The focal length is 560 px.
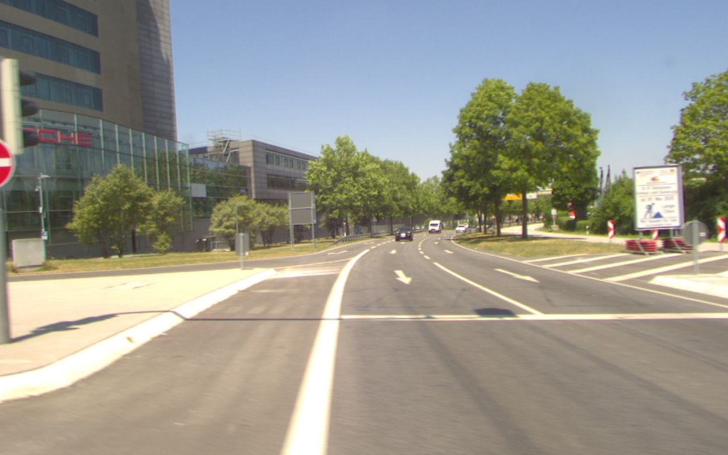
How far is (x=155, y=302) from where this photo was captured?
33.8ft

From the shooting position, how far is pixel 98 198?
32.6 metres

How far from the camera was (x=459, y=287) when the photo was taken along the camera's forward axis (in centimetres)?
1468

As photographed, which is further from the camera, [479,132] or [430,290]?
[479,132]

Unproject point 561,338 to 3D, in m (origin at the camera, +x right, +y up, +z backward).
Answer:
(2.66, -1.45, -7.88)

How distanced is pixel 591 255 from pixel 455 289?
15731mm

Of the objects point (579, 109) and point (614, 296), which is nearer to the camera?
point (614, 296)

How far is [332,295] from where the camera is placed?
13.0m

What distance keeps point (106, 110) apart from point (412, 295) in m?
50.7

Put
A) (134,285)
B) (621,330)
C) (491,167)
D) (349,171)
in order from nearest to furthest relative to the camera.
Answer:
(621,330) < (134,285) < (491,167) < (349,171)

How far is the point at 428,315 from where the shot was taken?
9971mm

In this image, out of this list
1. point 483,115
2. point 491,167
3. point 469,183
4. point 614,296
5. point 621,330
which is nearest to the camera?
point 621,330

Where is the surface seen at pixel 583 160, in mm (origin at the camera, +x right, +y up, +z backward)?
(17972, 5366, -48154)

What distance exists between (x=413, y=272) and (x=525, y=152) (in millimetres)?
31377

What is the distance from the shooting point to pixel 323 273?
19635 millimetres

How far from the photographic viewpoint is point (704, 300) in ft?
38.5

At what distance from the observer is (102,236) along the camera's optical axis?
3382 cm

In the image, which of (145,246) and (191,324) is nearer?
(191,324)

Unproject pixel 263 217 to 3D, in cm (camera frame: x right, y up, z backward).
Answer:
(-1101, 101, -5998)

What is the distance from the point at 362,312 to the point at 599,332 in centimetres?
384

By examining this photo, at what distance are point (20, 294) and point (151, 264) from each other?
528 inches

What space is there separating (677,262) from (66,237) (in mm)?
35469

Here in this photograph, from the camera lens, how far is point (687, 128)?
44.4 metres
